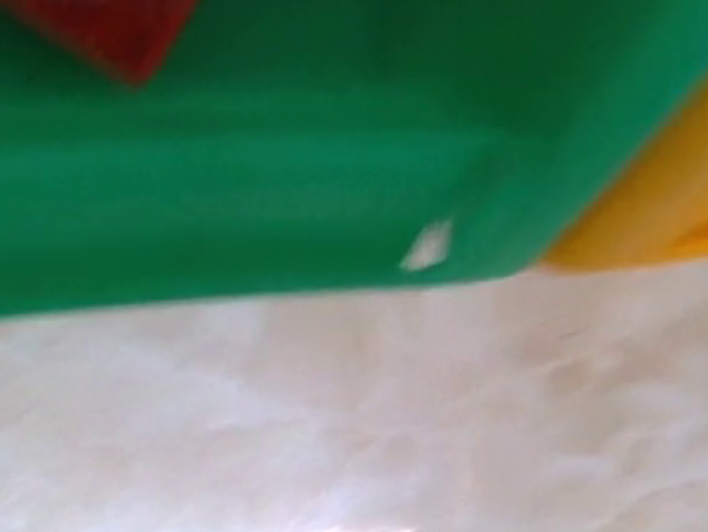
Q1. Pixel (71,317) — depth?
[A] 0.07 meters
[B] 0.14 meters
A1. B

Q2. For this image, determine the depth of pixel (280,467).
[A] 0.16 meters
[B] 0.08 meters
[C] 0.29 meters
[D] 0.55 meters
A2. A

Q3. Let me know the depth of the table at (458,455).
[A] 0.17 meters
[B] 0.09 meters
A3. A

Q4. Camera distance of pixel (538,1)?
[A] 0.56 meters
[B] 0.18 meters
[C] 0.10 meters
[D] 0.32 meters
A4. C

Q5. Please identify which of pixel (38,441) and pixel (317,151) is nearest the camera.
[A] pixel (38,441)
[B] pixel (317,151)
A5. B

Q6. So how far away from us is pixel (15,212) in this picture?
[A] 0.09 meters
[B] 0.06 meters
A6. A

